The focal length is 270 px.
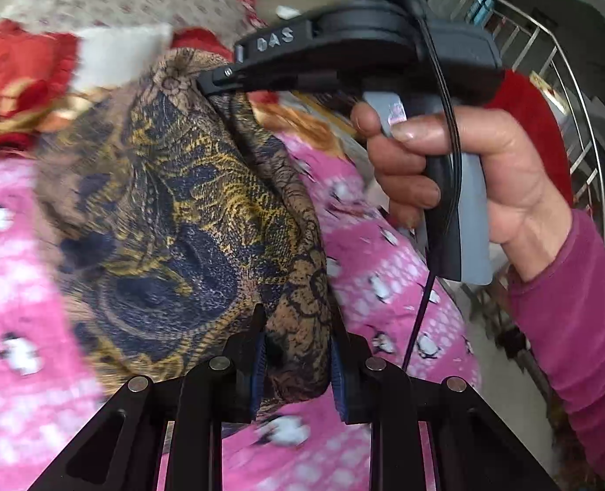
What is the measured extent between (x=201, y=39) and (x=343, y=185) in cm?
69.2

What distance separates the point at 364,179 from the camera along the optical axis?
75.6 centimetres

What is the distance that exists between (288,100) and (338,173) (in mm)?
551

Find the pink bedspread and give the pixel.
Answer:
(5, 278)

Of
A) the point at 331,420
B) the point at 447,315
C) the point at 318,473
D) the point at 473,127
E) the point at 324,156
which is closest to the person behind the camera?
the point at 473,127

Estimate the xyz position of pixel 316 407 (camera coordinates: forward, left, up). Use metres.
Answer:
(0.227, -0.014, -0.155)

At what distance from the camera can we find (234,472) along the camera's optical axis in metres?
0.154

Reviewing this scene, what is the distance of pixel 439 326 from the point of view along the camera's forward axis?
433 mm

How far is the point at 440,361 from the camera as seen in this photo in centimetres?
38.3

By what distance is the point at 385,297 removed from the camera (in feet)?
1.350

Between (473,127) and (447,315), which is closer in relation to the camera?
(473,127)

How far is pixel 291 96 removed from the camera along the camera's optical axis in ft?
3.428

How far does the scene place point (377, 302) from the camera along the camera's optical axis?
0.381 m

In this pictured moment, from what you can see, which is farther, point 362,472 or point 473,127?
point 362,472

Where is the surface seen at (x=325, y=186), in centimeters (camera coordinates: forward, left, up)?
(59.2, -5.2, 13.1)

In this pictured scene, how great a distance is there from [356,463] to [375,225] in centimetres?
40.1

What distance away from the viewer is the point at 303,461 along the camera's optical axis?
18.3 cm

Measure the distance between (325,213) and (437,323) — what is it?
0.935 feet
